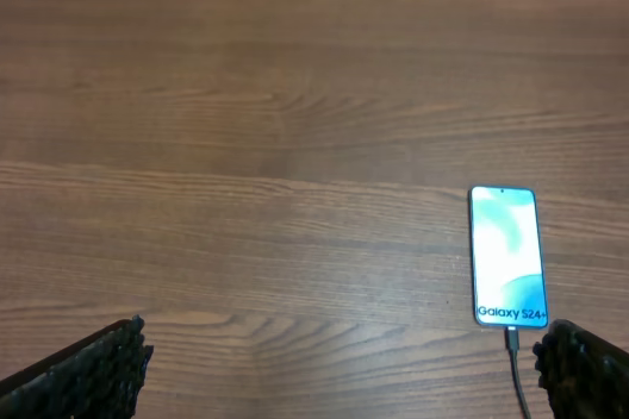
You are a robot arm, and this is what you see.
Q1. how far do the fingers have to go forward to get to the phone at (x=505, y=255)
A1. Roughly 29.3 cm

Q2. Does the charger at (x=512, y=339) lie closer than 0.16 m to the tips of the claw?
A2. No

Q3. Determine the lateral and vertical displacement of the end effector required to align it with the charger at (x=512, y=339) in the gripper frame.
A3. 19.1 cm to the right, 23.0 cm down

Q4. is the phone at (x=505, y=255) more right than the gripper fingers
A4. Yes

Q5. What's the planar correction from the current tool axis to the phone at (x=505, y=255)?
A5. 19.7 cm to the right, 16.7 cm down

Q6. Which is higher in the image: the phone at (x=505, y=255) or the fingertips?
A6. The phone at (x=505, y=255)

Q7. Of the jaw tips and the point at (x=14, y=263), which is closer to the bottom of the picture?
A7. The jaw tips

